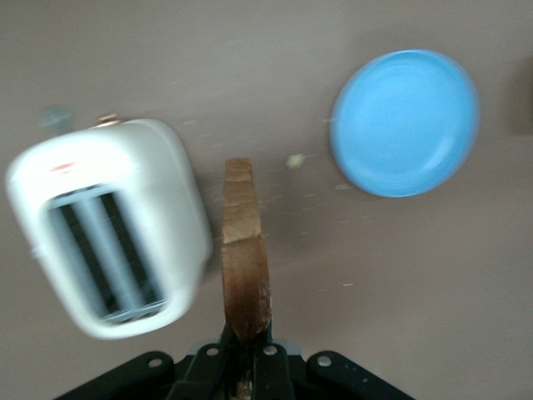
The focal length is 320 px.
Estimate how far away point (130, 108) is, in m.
0.43
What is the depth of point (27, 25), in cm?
40.1
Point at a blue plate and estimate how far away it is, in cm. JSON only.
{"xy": [405, 123], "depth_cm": 45.6}
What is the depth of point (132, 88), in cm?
42.9
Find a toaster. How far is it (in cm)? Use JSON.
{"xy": [107, 225], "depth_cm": 32.1}
